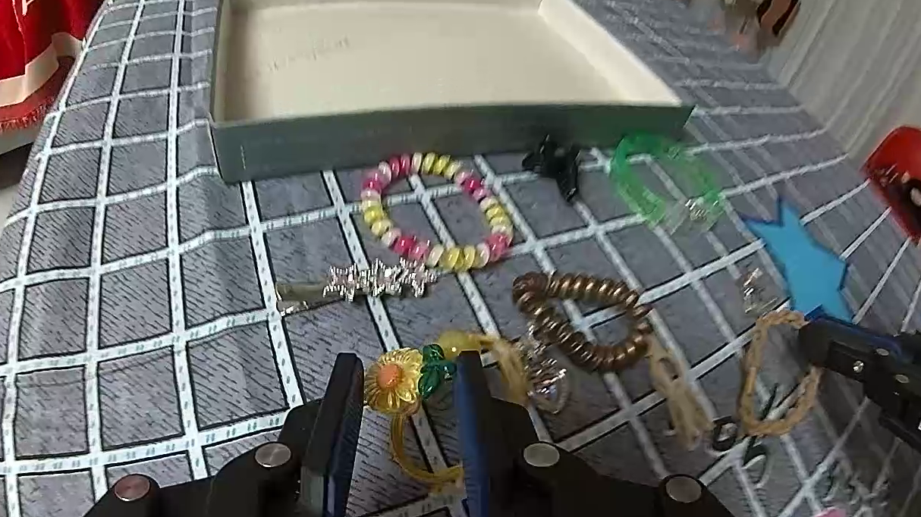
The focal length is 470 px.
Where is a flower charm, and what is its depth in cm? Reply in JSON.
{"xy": [393, 379], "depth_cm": 12.6}
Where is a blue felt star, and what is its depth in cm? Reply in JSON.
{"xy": [810, 266], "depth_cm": 23.6}
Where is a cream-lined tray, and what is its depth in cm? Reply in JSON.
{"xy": [329, 68], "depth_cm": 27.8}
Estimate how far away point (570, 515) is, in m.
0.060
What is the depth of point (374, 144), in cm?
21.5
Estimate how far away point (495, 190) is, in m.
0.231
